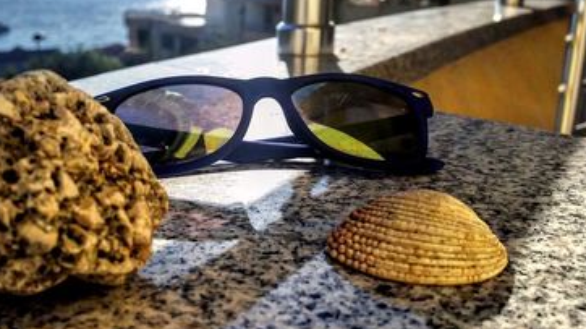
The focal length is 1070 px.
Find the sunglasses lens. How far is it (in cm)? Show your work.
Position in the image: (360, 120)
Edge pixels: (292, 94), (421, 143)
Apparent size = √((421 - 292)² + (143 - 94)²) = 138 px
True size ≈ 5.9 cm
Depth = focal length × true size / apparent size = 1070 × 5.9 / 138 = 45.7 cm
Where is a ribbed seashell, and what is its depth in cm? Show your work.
Position in the image: (418, 240)
Edge pixels: (332, 232), (507, 253)
Apparent size = √((507 - 332)² + (253 - 232)²) = 176 px
True size ≈ 5.8 cm
Depth = focal length × true size / apparent size = 1070 × 5.8 / 176 = 35.3 cm
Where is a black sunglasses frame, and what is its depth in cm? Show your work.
Position in the image: (293, 122)
Edge pixels: (96, 99), (426, 132)
Apparent size = √((426 - 96)² + (132 - 99)²) = 332 px
True size ≈ 14.1 cm
Depth = focal length × true size / apparent size = 1070 × 14.1 / 332 = 45.4 cm
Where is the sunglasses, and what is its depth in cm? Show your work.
Position in the image: (306, 109)
Edge pixels: (96, 99), (426, 125)
Apparent size = √((426 - 96)² + (125 - 99)²) = 331 px
True size ≈ 13.9 cm
Depth = focal length × true size / apparent size = 1070 × 13.9 / 331 = 44.9 cm
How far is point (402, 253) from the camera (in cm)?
34.9
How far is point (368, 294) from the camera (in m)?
0.341
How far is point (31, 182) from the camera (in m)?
0.318
